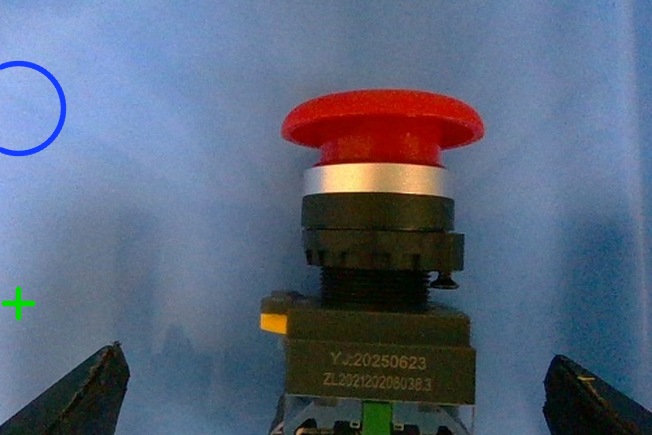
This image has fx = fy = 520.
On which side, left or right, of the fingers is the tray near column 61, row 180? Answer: Pretty sure it's left.
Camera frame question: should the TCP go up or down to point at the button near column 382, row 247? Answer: Direction: up.
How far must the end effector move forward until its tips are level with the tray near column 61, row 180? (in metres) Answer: Approximately 0.039 m.
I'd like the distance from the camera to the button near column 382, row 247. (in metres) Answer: 0.085 m, roughly.
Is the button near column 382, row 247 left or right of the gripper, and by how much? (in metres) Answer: It's 0.008 m to the right.
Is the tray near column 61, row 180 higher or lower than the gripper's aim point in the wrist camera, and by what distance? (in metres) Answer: Nudge it 0.019 m up.
